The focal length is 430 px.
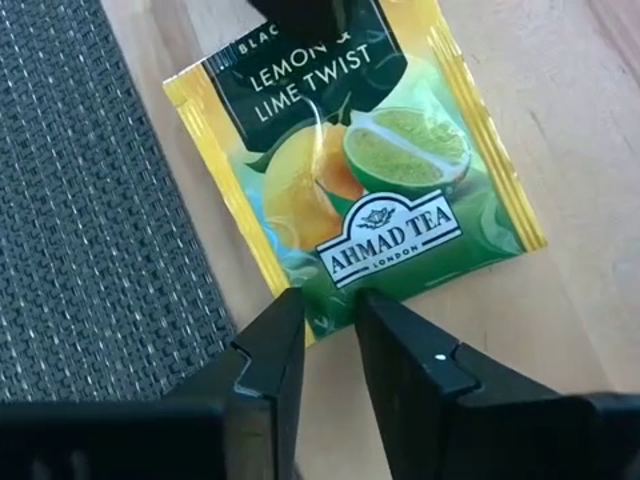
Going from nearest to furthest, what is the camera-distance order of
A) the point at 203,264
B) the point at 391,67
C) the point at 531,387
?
the point at 531,387 → the point at 391,67 → the point at 203,264

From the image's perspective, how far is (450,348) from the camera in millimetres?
74

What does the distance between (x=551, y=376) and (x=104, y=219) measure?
12.4 centimetres

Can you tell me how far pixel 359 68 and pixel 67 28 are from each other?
0.104 metres

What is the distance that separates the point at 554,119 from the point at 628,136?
0.016m

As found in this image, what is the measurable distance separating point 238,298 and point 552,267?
77mm

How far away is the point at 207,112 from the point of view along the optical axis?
102 mm

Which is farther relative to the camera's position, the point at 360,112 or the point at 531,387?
the point at 360,112

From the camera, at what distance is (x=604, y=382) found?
9.8 centimetres

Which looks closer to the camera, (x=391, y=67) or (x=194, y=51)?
(x=391, y=67)

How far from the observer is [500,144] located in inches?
3.87

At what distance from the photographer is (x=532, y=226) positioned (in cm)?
10.1

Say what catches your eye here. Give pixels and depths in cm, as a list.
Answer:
- mat (22, 200): 13.2 cm
- sachet (356, 168): 9.8 cm

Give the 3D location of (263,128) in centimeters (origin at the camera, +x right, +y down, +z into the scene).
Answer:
(-1.3, -2.6, 10.0)

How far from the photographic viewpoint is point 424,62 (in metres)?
0.094

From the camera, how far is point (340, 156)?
0.098 metres

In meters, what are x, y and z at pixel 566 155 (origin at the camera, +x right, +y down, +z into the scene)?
(0.057, -0.020, 0.104)

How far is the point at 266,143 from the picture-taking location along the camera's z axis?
0.329 ft
